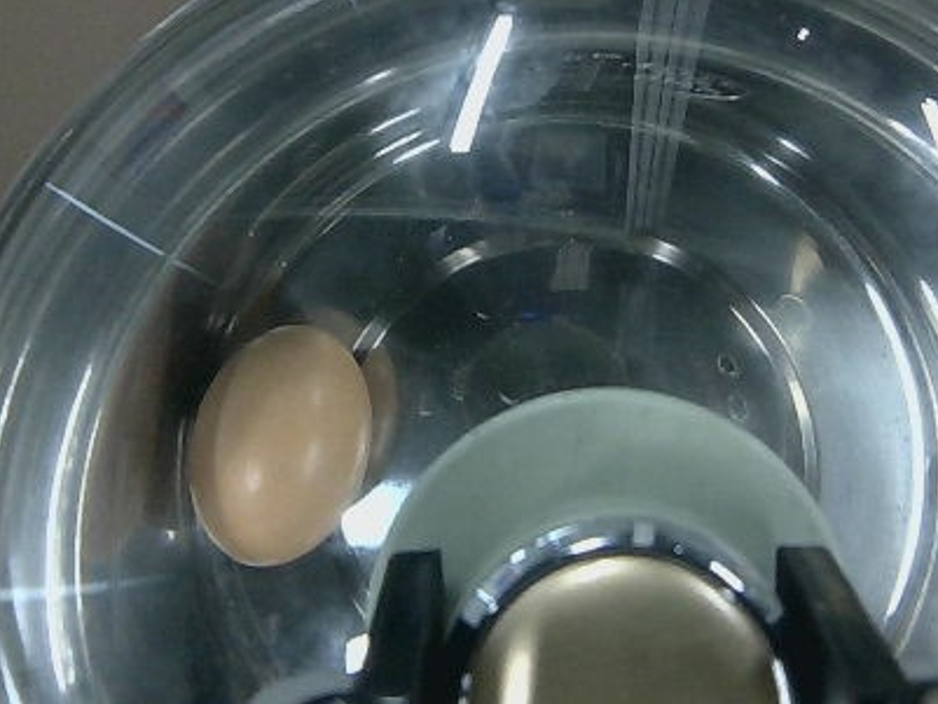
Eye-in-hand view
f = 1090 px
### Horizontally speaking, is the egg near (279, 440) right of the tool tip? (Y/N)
N

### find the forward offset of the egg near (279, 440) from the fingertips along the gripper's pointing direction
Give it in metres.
Something like 0.096 metres.

